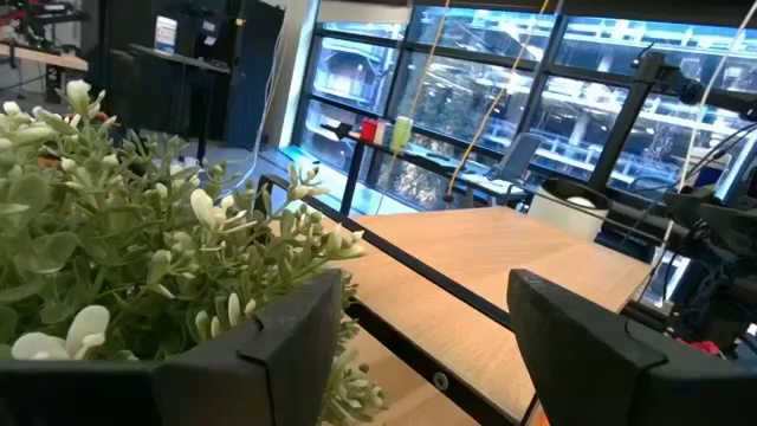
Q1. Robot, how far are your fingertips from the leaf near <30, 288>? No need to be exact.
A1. 9 cm

